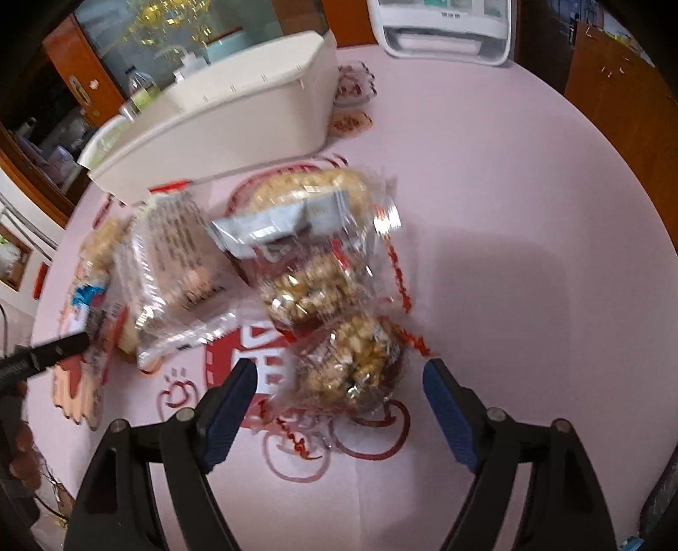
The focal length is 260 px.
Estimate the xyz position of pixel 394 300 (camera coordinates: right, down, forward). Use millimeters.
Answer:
(32, 5, 148)

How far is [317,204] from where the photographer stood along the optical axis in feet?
0.409

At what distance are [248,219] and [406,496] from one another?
0.175m

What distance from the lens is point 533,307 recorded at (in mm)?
129

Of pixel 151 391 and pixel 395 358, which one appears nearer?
pixel 395 358

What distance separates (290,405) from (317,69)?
0.849ft

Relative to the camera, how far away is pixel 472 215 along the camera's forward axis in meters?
0.162

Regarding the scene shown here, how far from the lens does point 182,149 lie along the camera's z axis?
7.33 inches

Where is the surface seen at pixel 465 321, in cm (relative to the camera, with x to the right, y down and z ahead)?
(7.2, 1.7, 13.6)

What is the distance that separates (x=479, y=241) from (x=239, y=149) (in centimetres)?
21.2

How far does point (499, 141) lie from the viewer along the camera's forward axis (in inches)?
7.52

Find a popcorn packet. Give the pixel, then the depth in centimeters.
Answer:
(352, 365), 10.8 centimeters

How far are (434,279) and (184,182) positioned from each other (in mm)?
266

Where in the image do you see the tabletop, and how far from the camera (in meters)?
(509, 212), 0.158 meters

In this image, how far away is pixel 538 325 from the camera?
0.408 feet

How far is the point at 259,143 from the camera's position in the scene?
19.1 cm

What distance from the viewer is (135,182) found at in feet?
0.714

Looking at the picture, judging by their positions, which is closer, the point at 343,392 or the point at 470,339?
the point at 343,392

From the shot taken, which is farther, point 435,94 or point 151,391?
point 435,94
